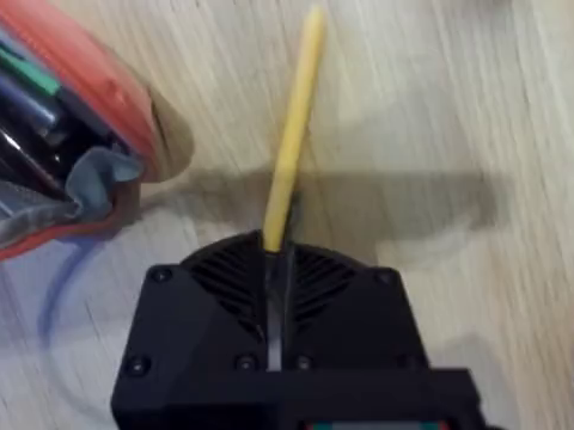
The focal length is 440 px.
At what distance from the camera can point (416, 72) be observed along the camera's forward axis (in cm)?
20.7

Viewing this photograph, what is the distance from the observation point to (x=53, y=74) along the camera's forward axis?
113mm

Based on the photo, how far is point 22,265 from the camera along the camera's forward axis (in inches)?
8.01

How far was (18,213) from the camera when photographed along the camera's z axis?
14.5 cm

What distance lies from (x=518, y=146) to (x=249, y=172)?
0.13m

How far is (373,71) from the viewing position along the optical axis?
0.673ft

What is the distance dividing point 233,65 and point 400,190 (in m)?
0.10

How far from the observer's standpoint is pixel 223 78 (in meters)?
0.20

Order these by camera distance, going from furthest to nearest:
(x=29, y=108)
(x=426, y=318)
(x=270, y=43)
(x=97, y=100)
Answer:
(x=426, y=318), (x=270, y=43), (x=29, y=108), (x=97, y=100)

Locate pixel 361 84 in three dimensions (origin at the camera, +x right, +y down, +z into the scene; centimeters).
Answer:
(3.5, -6.1, 20.5)

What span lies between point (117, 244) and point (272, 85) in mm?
105

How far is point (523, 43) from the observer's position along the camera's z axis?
209 mm

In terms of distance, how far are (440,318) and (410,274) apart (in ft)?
0.09

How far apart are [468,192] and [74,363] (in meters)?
0.21

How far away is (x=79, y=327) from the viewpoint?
0.686 feet

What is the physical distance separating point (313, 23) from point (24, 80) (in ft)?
0.40

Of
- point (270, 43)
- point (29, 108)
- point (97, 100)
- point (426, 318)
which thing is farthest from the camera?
point (426, 318)

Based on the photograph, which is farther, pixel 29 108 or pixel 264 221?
pixel 264 221

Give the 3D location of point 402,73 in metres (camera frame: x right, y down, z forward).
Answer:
(0.054, -0.067, 0.206)

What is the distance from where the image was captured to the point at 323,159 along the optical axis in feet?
0.68

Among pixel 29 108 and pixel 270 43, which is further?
pixel 270 43

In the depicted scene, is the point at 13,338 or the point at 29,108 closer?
the point at 29,108

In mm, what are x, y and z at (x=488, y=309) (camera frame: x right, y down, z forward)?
(101, 48, 224)
